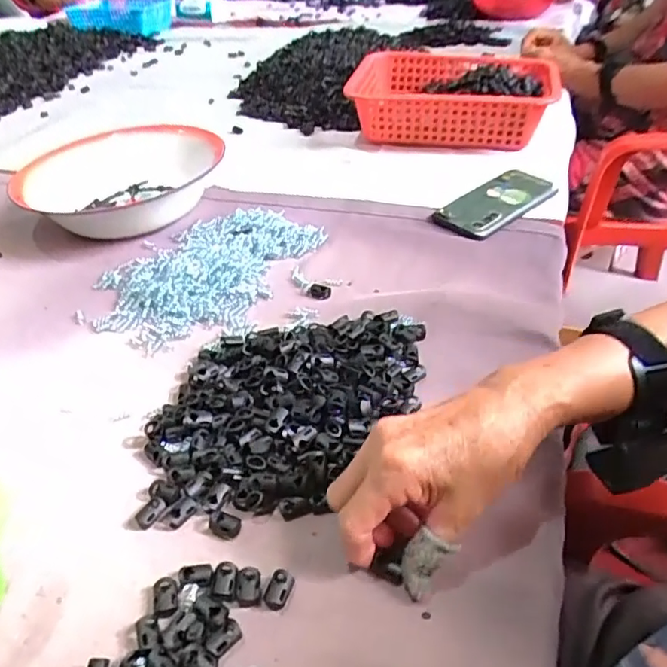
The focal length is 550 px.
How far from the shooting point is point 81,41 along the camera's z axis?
1.67 metres

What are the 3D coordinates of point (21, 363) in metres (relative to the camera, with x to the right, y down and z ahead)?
(-0.290, 0.028, 0.509)

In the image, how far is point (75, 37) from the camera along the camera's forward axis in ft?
5.47

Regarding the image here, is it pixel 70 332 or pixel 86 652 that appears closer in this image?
pixel 86 652

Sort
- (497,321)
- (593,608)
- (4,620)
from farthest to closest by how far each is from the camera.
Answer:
(497,321) > (593,608) > (4,620)

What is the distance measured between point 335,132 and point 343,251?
0.42 metres

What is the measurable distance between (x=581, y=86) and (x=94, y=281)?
955mm

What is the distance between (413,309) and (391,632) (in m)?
0.28

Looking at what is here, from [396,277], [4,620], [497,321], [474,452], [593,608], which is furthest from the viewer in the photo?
[396,277]

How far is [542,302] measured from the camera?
534mm

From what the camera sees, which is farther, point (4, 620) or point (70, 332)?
point (70, 332)

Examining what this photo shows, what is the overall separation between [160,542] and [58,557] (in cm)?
6.6

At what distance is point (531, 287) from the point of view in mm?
555

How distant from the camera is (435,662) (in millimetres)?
293

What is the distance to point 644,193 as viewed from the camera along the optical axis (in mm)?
1079

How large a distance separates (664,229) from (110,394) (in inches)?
45.43

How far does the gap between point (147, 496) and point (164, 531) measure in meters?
0.03

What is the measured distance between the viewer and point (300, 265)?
60.5 cm

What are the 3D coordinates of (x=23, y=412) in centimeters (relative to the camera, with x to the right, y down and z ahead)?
(-26.0, 6.6, 46.0)

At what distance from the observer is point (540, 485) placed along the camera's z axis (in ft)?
1.17

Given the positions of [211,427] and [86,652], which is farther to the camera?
[211,427]

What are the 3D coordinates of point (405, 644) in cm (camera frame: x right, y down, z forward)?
(4.0, 17.1, 30.1)

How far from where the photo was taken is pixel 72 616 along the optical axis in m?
0.32
